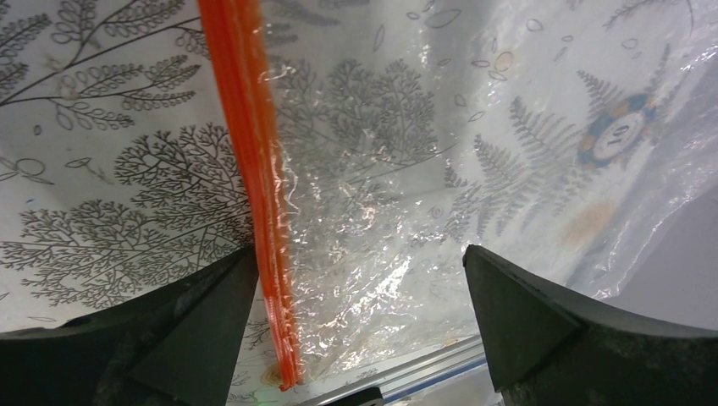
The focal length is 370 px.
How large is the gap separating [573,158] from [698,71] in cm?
6.6

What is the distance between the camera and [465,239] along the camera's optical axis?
20.2 cm

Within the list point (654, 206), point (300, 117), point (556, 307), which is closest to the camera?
point (556, 307)

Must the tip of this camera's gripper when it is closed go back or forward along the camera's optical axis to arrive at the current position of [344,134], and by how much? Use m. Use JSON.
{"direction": "back", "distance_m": 0.022}

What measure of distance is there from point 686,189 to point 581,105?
0.134 meters

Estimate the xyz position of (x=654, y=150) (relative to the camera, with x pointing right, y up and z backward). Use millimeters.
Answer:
(164, 32, -203)

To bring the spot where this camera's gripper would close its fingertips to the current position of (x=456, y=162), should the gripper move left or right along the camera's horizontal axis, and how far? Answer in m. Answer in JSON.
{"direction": "right", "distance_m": 0.041}

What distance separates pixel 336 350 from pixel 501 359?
6.07 inches

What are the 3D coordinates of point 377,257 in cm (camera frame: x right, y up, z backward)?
(0.7, -2.5, -18.5)

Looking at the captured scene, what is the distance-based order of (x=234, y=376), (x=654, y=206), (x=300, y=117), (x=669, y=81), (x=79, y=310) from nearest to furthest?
(x=300, y=117) < (x=79, y=310) < (x=669, y=81) < (x=234, y=376) < (x=654, y=206)

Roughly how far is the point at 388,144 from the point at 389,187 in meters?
0.022

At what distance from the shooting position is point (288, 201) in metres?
0.139

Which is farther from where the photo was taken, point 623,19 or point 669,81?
point 669,81

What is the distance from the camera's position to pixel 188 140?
109mm

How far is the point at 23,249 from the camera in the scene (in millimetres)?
114

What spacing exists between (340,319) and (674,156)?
0.217 m

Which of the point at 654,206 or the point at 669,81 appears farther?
the point at 654,206

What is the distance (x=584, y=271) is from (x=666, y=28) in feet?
0.660

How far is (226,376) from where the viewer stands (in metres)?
0.116

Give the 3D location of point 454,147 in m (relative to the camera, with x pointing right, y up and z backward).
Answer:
(0.038, 0.024, -0.150)

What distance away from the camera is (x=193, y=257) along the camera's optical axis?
14.2 centimetres

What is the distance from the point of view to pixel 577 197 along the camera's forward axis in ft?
0.695

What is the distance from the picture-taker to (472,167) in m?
0.162

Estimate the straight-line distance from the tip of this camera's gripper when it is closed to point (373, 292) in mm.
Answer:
65

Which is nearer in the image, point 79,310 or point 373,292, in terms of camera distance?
point 79,310

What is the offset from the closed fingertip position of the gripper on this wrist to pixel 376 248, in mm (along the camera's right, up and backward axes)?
(8, -2, -30)

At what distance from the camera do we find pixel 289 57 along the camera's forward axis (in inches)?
4.04
